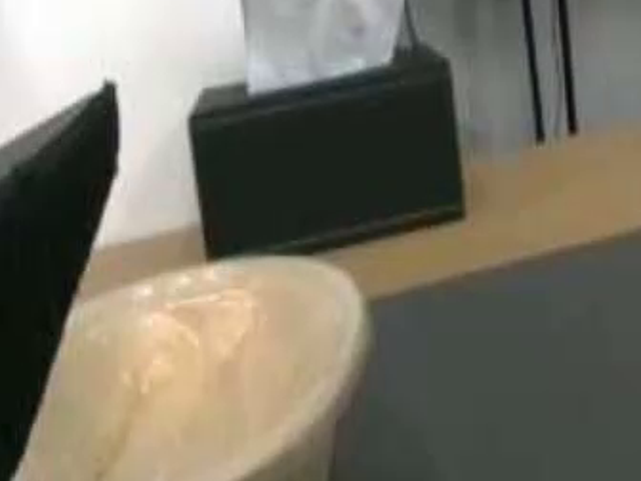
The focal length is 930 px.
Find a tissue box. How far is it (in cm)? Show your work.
Position in the image: (310, 168)
Opposite edges: (197, 184), (457, 131)
Size in the image = sqrt((457 - 197)^2 + (184 - 131)^2) = 265 px
Physical size ≈ 19.7 cm
Depth = focal length * physical size / size in the image = 930 * 19.7 / 265 = 69.1 cm
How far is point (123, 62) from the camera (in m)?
0.83
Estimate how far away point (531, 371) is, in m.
0.48
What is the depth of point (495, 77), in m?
3.02
